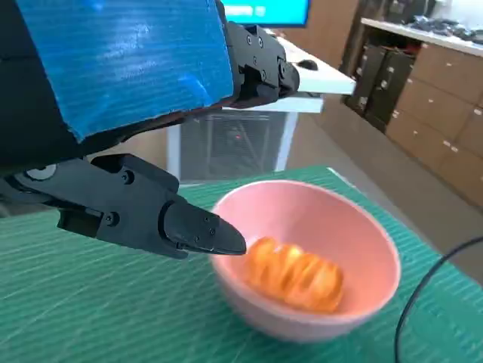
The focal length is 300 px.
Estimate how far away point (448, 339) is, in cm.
33.8
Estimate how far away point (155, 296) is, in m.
0.332
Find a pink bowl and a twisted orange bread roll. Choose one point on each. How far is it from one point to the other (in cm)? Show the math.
Pink bowl: at (370, 245), depth ≈ 33.7 cm
Twisted orange bread roll: at (296, 274), depth ≈ 33.4 cm
Difference in the image plane ≈ 9.1 cm
Depth difference = 33.7 - 33.4 = 0.3 cm
Distance = √(difference in the image plane² + depth difference²) = √(9.1² + 0.3²) = 9.1 cm
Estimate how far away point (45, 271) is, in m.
0.339
